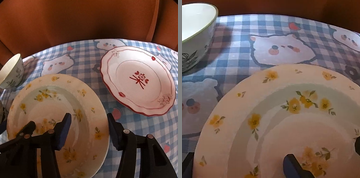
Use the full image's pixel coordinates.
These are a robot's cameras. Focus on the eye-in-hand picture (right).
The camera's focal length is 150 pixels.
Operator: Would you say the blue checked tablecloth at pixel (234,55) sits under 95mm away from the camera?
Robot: no
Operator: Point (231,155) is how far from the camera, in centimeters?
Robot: about 9.4cm
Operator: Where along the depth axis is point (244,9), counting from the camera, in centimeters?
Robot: about 26.8cm
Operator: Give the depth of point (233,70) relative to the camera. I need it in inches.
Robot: about 7.2in
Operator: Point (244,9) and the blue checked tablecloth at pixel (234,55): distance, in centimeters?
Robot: about 13.6cm
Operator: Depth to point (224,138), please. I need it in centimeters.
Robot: about 9.8cm
